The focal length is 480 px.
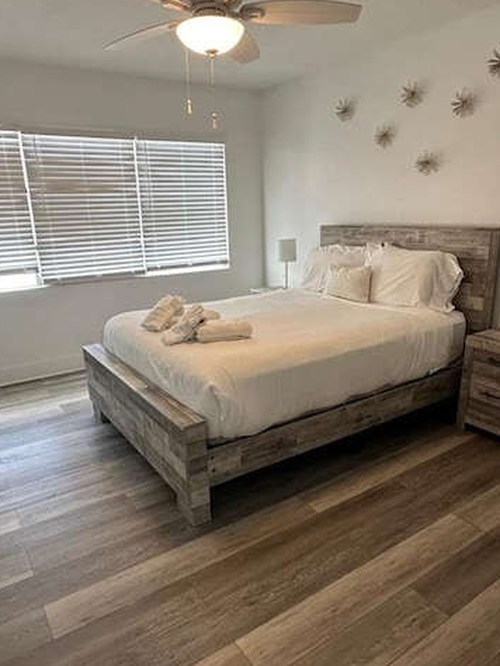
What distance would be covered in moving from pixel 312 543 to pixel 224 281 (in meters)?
3.62

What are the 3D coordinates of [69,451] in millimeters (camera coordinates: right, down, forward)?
(-1153, 771, 3003)

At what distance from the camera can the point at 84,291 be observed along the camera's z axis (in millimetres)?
4517

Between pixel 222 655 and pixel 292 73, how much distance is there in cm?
461

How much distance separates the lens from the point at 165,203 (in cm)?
485

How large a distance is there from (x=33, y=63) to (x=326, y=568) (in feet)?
14.1

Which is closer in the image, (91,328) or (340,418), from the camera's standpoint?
(340,418)

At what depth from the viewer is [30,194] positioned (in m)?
4.14

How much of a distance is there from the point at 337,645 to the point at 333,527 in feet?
2.05

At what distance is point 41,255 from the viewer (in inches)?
168

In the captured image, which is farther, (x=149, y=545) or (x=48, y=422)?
(x=48, y=422)

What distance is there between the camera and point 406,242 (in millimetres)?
3778

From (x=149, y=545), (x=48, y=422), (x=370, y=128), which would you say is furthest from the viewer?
(x=370, y=128)

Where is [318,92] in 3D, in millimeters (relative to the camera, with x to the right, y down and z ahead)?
(622, -2177, 4502)

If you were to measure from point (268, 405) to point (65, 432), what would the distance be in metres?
1.70

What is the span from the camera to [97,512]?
2.38 metres

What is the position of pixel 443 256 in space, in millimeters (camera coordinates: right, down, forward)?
(1366, -524, 3418)

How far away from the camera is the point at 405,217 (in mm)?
3903

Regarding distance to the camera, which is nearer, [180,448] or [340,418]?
[180,448]

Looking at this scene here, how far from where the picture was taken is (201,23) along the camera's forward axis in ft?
6.76

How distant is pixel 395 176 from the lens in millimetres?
3934

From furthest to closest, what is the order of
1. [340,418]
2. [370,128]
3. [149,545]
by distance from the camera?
1. [370,128]
2. [340,418]
3. [149,545]

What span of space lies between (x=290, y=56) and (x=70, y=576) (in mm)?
4032
